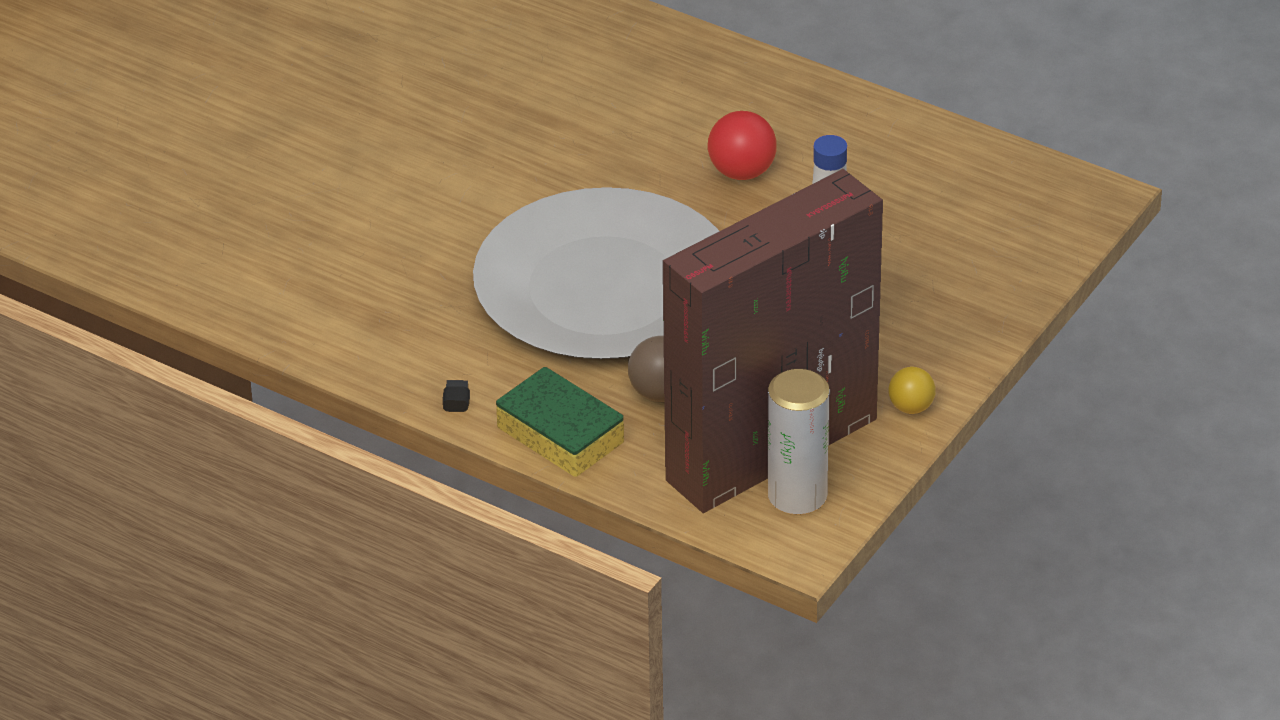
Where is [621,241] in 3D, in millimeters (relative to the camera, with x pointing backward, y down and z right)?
(-4244, -113, -18)

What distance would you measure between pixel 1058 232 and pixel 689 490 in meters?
0.510

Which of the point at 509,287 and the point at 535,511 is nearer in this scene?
the point at 509,287

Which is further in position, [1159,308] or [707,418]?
[1159,308]

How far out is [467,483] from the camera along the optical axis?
17.324 ft

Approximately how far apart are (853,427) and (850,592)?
111.4 cm

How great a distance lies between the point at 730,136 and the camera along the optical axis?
168.21 inches

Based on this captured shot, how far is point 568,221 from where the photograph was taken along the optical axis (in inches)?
167.57

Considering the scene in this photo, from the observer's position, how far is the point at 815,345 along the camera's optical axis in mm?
3938

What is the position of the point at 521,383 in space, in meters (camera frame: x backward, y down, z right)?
(-4.052, 0.021, -0.108)

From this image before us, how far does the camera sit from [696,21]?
450.4 cm

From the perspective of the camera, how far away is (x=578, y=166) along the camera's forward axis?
4.335 metres

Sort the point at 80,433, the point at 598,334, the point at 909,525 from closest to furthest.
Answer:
the point at 80,433
the point at 598,334
the point at 909,525

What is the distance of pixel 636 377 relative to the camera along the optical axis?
4.050 meters

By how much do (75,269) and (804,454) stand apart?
2.521ft

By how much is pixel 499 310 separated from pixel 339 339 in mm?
151

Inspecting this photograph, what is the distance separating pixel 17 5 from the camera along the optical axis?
178.73 inches
